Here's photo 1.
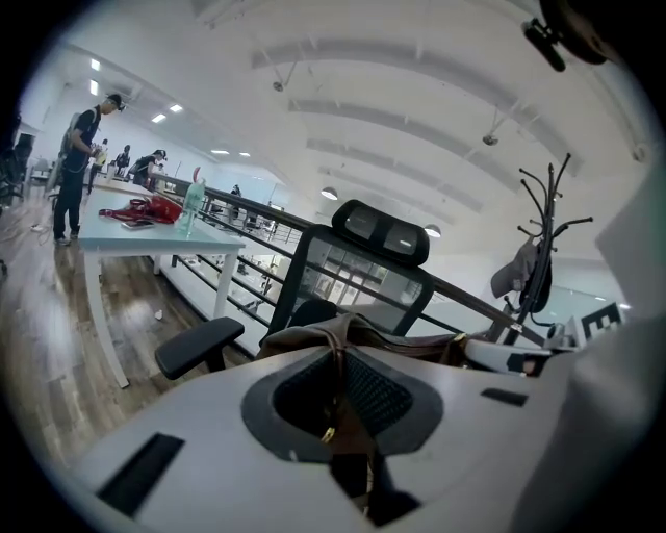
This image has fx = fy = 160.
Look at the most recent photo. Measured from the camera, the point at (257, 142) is 2.75 m away.
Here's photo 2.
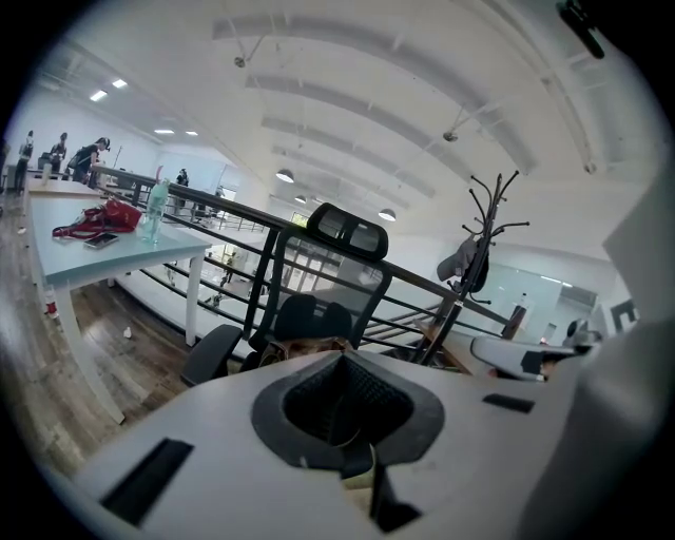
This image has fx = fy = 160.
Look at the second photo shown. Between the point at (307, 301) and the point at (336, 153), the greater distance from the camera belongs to the point at (336, 153).
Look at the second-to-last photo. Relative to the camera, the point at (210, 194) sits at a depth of 1.03 m.
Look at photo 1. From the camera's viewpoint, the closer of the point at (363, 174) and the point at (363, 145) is the point at (363, 145).
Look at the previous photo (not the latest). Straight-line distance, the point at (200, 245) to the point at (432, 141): 3.85 m.
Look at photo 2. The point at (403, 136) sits 2.54 m from the camera.
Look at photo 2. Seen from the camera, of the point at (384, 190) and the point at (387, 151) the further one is the point at (384, 190).
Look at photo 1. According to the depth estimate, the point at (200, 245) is 0.58 m from the camera.
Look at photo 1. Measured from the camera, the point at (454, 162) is 2.45 m away.
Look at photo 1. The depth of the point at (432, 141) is 2.28 m.
